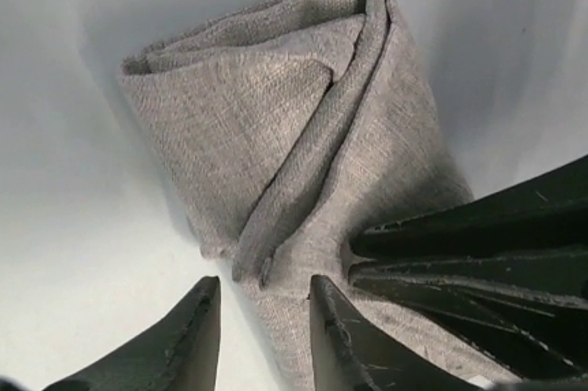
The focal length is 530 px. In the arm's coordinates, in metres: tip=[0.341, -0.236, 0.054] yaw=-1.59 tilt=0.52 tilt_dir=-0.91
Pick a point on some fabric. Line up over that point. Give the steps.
Fabric: at (287, 115)
Where the gripper would land: (250, 264)
Gap right in the picture ≈ 0.012 m
Gap up in the picture ≈ 0.043 m
Picture right, in the arm's axes = (cos(yaw), sin(yaw)) = (cos(-1.59), sin(-1.59)) = (-0.019, -1.000)
Picture up, in the arm's axes = (-sin(yaw), cos(yaw)) = (1.000, -0.019)
Move = gap right * picture right + gap up * picture up = 0.012 * (-0.019, -1.000) + 0.043 * (1.000, -0.019) = (0.043, -0.013) m
Goal = tip + move = (0.341, -0.236) + (0.043, -0.013) = (0.384, -0.249) m
Length of the move = sqrt(0.043^2 + (-0.013)^2) = 0.045 m
Lined up before moving (within 0.02 m)? 0.045 >= 0.02, so no
